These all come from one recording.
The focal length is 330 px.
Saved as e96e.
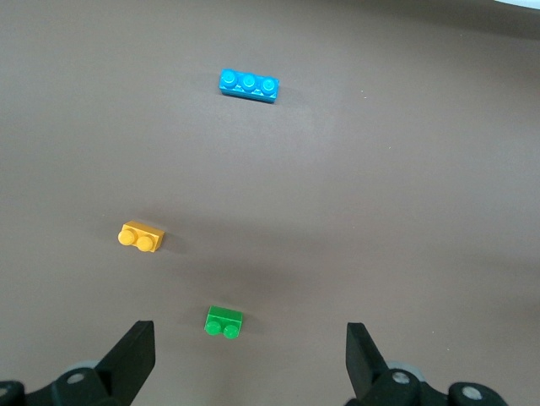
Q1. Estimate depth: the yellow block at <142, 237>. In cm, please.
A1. 54.5

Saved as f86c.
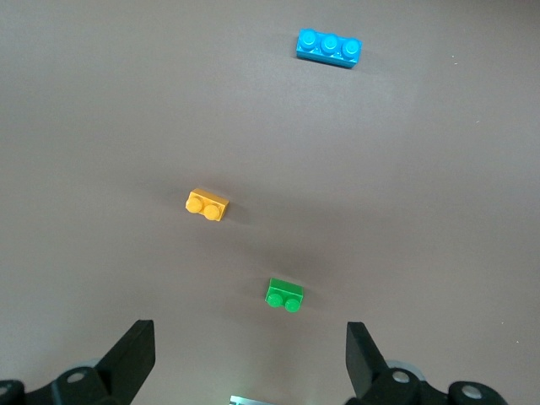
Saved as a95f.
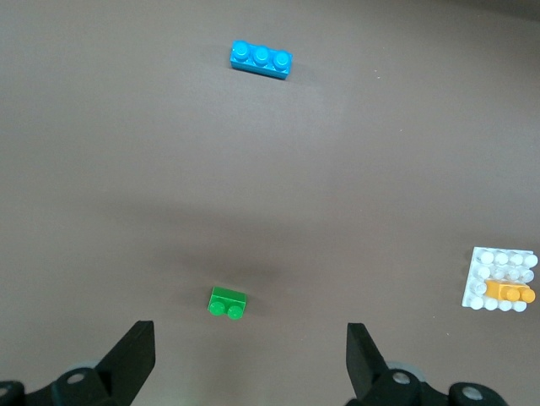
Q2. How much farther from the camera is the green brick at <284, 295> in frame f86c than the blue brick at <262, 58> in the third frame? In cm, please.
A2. 7.9

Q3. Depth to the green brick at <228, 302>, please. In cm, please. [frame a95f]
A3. 57.6

